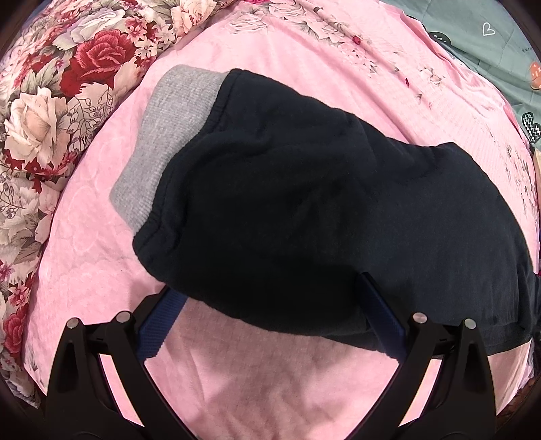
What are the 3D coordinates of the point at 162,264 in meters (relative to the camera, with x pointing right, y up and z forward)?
(-0.049, -0.022, 0.084)

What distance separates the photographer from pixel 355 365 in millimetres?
101

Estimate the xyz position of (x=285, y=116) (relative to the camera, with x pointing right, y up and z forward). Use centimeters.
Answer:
(0.8, 5.4, 10.6)

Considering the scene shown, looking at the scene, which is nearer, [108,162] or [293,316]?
[293,316]

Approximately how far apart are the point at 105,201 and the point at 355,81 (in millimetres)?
261

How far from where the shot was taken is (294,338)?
107 mm

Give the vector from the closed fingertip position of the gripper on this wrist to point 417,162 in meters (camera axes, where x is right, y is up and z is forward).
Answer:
(0.119, 0.077, 0.003)

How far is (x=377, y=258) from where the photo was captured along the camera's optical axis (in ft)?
0.367

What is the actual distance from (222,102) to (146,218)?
6.9 cm

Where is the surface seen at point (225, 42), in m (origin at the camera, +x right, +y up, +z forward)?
(-0.053, 0.204, 0.180)

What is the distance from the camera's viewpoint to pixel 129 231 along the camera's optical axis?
0.395 feet

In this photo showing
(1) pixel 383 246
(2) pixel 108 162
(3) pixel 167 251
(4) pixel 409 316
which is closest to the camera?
(4) pixel 409 316

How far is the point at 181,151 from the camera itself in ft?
0.285

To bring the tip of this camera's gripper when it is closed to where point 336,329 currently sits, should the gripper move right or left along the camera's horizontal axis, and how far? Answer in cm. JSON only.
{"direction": "right", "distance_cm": 3.6}

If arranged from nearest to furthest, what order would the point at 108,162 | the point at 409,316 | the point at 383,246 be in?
the point at 409,316, the point at 383,246, the point at 108,162

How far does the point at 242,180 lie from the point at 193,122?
0.040 meters

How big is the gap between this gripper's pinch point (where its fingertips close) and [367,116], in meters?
0.159

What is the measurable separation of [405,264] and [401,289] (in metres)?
0.017

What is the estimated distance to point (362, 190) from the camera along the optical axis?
11.7 cm

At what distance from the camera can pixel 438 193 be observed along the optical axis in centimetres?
12.7

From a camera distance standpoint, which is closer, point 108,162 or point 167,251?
point 167,251

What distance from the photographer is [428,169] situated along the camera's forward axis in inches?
5.25

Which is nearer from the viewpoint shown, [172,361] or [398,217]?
[172,361]

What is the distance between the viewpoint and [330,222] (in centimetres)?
11.0

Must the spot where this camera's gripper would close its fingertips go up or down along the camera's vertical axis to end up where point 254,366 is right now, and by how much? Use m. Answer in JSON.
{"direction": "down", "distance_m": 0.054}

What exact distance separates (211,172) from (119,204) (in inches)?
2.03

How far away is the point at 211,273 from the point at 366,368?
0.118m
